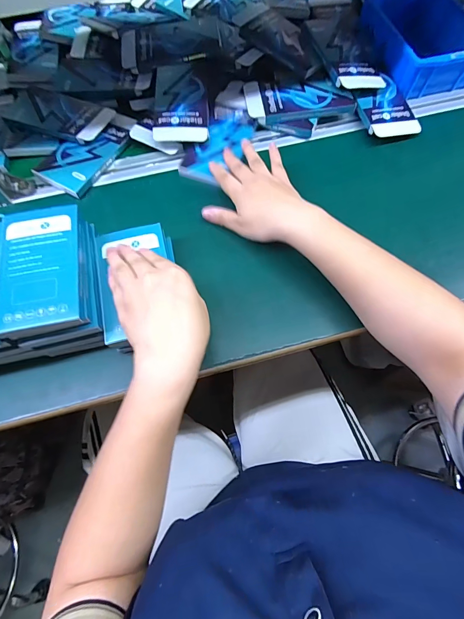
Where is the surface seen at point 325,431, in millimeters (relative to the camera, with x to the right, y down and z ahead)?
(148, 193, 512)

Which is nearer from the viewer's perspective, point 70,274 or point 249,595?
point 249,595

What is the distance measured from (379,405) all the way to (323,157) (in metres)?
0.755

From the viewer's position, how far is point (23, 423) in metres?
0.333

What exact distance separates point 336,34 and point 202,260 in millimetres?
418

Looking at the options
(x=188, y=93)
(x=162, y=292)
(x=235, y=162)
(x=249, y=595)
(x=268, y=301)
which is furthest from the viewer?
(x=188, y=93)

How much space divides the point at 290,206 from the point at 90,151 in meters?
0.305

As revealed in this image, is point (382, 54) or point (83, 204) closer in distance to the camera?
point (83, 204)

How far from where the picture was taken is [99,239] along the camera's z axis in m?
0.378

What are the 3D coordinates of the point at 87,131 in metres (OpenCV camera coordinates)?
(-0.202, -0.250, 0.454)

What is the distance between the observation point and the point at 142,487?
0.270m

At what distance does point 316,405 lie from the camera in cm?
54.4

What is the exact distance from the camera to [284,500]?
26.9cm

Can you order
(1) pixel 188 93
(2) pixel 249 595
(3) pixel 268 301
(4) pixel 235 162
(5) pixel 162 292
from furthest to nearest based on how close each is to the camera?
(1) pixel 188 93 → (4) pixel 235 162 → (3) pixel 268 301 → (5) pixel 162 292 → (2) pixel 249 595

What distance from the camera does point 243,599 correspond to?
0.207m

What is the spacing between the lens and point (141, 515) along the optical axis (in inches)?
10.86

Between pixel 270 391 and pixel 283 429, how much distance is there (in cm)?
7.5

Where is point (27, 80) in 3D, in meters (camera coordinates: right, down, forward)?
(-0.323, -0.363, 0.513)

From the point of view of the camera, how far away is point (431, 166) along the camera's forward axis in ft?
1.494

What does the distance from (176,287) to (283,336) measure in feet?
0.463

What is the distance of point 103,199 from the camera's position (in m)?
0.445

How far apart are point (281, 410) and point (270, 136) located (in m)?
0.437

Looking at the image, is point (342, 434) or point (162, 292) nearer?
point (162, 292)
